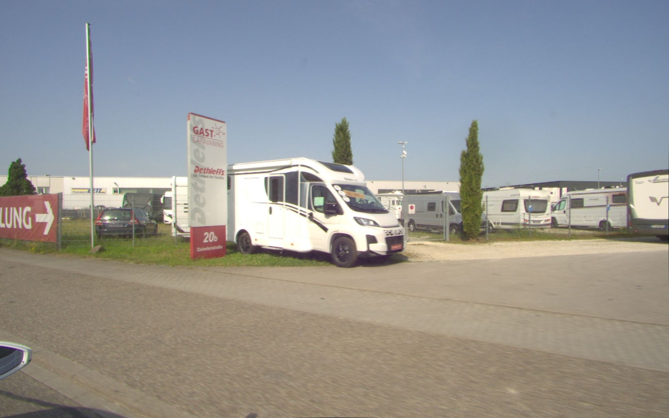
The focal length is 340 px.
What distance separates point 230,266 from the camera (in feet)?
28.0

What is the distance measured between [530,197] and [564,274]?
1153 centimetres

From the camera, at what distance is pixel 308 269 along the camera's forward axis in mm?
8142

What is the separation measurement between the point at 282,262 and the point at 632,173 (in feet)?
49.9

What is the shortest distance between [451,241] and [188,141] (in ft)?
37.9

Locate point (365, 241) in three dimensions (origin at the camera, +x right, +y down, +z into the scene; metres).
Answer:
(0.73, 0.60, 8.10)

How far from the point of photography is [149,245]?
13.0m

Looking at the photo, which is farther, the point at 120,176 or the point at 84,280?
the point at 120,176

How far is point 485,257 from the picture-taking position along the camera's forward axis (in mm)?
10107

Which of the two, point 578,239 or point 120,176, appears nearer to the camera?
point 578,239

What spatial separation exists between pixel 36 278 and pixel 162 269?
2501 mm

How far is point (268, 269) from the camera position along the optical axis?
8.13 m

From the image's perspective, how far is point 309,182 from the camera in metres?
9.19

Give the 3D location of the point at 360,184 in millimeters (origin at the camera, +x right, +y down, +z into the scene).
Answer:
(728, -861, 9744)

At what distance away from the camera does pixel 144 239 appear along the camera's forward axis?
14934 millimetres

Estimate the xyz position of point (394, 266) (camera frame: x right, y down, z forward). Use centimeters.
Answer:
(148, 122, 856)

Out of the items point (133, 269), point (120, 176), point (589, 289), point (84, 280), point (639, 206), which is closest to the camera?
point (589, 289)

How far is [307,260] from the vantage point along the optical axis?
366 inches

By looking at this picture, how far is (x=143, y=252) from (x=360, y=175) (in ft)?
23.6

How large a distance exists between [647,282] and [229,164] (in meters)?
10.8

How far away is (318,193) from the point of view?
9611 millimetres

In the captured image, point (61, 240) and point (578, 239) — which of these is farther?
point (578, 239)

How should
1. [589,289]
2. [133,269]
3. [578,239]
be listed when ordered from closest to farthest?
[589,289] < [133,269] < [578,239]
